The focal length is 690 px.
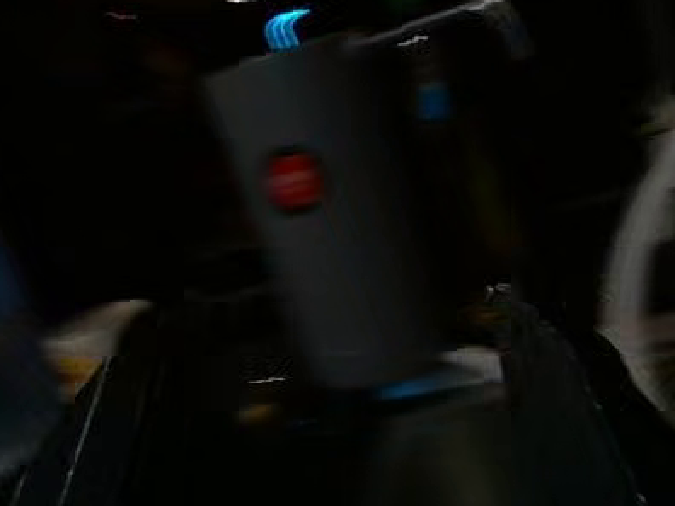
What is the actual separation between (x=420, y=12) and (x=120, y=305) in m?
0.38

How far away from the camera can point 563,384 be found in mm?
87

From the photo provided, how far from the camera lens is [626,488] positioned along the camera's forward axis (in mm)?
71

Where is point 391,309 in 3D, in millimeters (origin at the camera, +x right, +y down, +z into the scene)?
(34, 36, 466)

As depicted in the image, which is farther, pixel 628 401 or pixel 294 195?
pixel 294 195

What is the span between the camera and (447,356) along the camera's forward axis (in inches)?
19.73

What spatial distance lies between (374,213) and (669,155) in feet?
0.65

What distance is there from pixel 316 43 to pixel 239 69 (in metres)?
0.05

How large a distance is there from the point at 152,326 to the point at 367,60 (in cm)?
37.8

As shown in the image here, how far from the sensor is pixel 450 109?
0.49 meters

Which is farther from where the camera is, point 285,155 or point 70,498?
point 285,155

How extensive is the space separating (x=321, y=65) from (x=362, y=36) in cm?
3.3

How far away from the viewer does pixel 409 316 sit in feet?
1.54

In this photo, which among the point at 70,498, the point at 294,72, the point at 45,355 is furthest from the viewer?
the point at 45,355

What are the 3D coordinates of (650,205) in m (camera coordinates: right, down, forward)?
(0.132, -0.021, 0.299)

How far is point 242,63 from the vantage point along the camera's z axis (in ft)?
1.43

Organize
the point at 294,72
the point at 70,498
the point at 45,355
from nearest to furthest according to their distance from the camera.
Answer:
the point at 70,498 < the point at 294,72 < the point at 45,355

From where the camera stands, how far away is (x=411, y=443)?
49.9 centimetres

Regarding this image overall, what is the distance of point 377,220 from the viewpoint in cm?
45.4

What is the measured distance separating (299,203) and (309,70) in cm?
8.6

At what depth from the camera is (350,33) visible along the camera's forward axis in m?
0.43

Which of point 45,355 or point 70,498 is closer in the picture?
point 70,498

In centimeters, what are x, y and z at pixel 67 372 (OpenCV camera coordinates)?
(-23.5, 10.2, 58.6)
